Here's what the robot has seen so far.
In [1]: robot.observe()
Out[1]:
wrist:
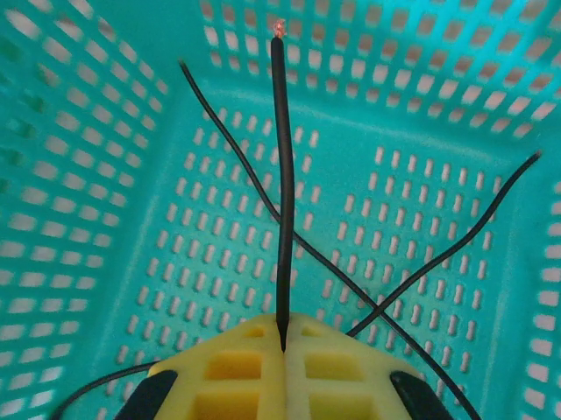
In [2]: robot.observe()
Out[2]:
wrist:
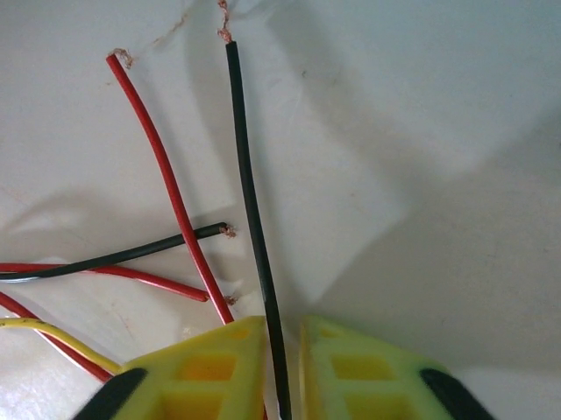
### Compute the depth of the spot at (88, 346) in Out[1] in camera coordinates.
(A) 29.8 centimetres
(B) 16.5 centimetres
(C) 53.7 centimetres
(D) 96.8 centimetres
(B)

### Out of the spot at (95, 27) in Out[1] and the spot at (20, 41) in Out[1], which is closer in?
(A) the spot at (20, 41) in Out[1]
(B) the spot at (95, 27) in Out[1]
(A)

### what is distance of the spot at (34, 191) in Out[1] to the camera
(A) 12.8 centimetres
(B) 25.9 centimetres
(A)

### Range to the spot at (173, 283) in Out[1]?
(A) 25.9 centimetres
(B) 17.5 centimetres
(B)

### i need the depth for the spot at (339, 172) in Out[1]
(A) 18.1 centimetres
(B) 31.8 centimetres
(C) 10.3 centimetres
(A)

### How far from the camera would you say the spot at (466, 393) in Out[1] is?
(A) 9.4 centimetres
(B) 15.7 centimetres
(B)

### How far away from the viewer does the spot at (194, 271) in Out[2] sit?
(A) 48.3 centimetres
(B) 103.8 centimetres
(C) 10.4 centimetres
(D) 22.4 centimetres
(C)

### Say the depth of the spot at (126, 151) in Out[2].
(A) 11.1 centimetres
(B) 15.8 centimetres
(A)

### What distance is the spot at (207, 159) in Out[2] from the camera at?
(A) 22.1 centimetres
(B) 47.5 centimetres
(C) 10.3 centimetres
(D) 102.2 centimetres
(C)

